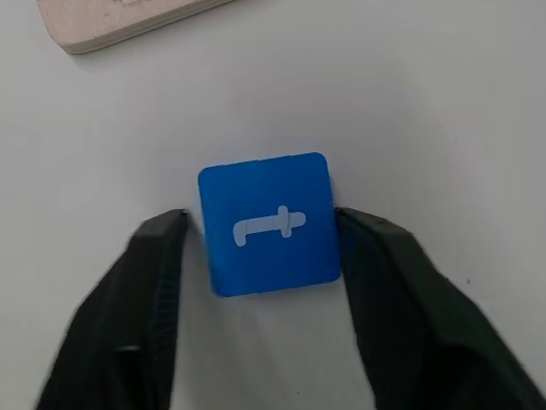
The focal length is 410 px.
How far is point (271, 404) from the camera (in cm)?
10.9
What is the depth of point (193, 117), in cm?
11.7
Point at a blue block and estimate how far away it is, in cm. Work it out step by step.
Location: (267, 209)
Edges: (261, 160), (278, 289)
Size in the image = √((278 - 261)² + (289 - 160)²) = 130 px
Real size ≈ 3.1 cm
Depth = focal length × real size / size in the image = 410 × 3.1 / 130 = 9.8 cm
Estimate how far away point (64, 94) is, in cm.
11.7
